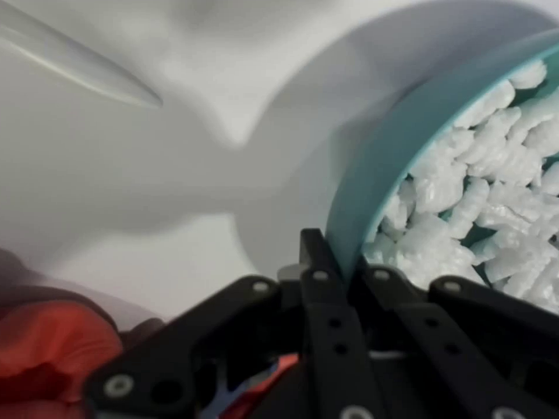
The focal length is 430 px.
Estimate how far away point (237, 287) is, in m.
0.120
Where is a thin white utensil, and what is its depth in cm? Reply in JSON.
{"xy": [86, 67], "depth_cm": 17.3}
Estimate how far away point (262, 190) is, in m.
0.212
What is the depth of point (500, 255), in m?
0.205
